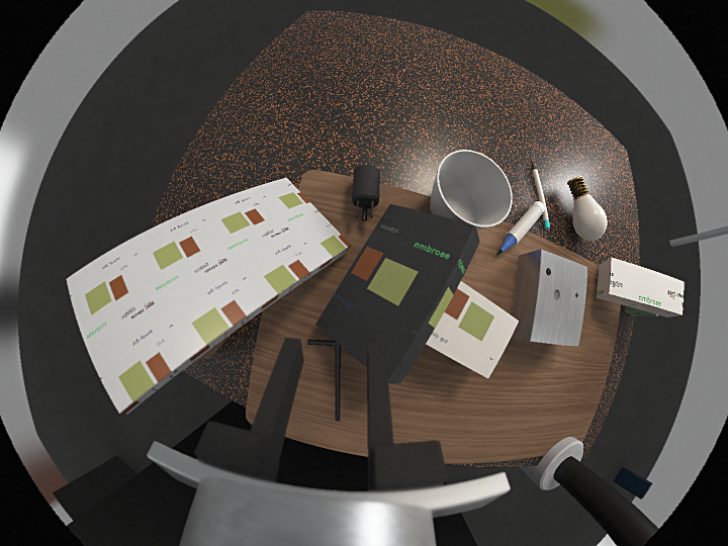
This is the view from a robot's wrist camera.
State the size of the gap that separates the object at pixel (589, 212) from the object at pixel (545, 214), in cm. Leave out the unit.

4

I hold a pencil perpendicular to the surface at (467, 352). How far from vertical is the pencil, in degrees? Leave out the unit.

0

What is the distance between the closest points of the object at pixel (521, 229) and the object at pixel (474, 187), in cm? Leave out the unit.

3

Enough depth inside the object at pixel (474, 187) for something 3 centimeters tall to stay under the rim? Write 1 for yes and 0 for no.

1

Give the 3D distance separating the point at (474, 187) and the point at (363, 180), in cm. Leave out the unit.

11

